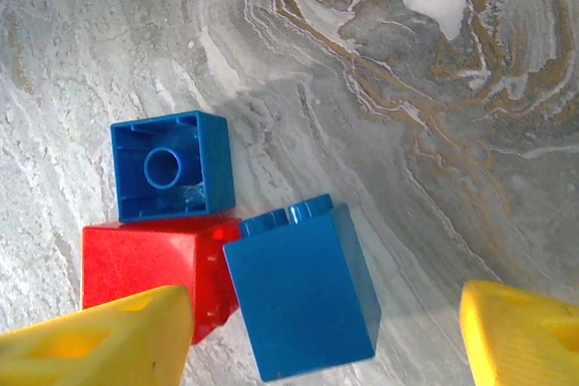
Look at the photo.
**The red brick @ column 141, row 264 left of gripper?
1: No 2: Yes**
2

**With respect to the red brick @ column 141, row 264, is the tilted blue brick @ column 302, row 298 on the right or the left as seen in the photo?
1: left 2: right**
2

